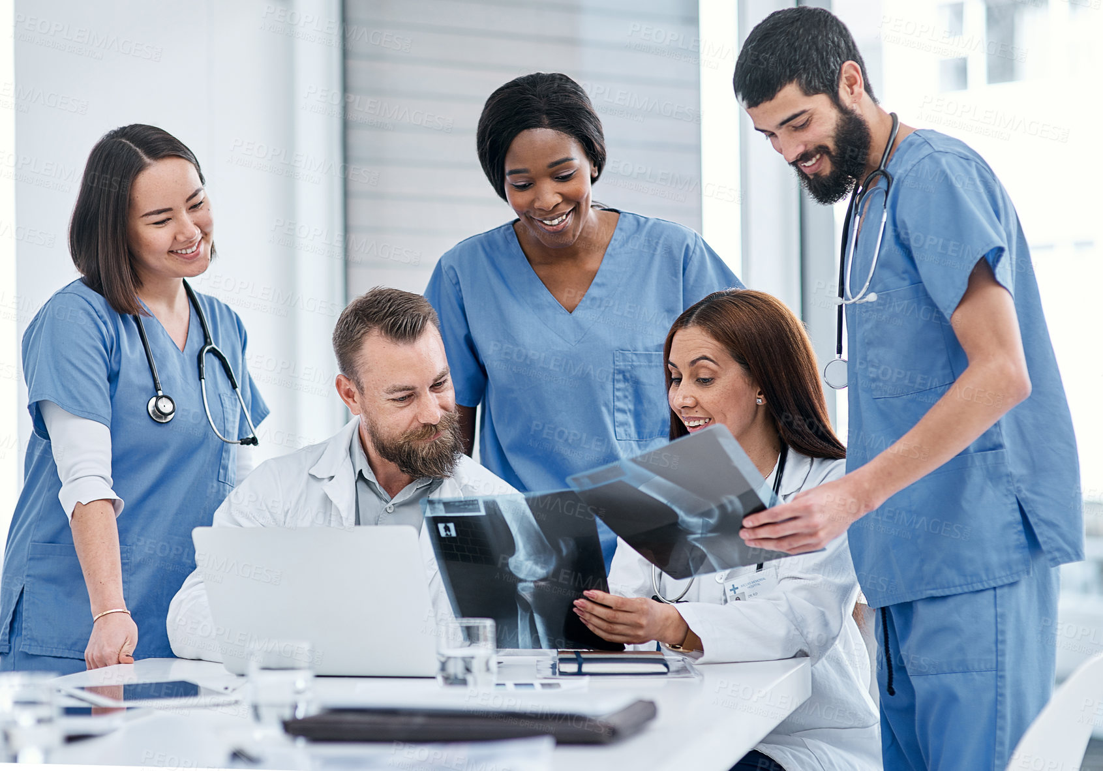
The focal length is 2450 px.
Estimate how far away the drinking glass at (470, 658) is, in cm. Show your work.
Edge pixels: (467, 618), (468, 687)
Physical size ≈ 7.8 cm
Size in the image = √((468 - 467)² + (687 - 618)²) = 69 px
Distance = focal length × physical size / size in the image = 2450 × 7.8 / 69 = 277.0 cm
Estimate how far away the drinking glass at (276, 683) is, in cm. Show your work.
Edge pixels: (278, 639), (278, 727)
Physical size ≈ 9.3 cm
Size in the image = 727 - 639 = 88 px
Distance = focal length × physical size / size in the image = 2450 × 9.3 / 88 = 258.9 cm
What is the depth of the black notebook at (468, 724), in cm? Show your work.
Edge pixels: (283, 729), (648, 722)
Physical size ≈ 37.3 cm
Size in the image = √((648 - 283)² + (729 - 722)²) = 365 px
Distance = focal length × physical size / size in the image = 2450 × 37.3 / 365 = 250.4 cm
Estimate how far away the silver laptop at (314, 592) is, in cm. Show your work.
Edge pixels: (208, 600), (432, 602)
Physical size ≈ 25.2 cm
Size in the image = √((432 - 208)² + (602 - 600)²) = 224 px
Distance = focal length × physical size / size in the image = 2450 × 25.2 / 224 = 275.6 cm
